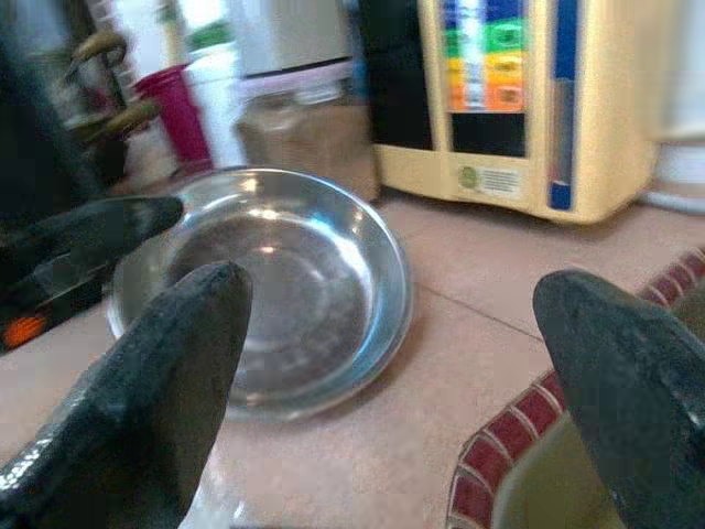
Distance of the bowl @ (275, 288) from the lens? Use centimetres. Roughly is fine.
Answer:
~27cm
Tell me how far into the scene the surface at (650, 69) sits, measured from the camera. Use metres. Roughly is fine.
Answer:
~0.29m
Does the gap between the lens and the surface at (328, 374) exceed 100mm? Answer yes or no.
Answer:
yes
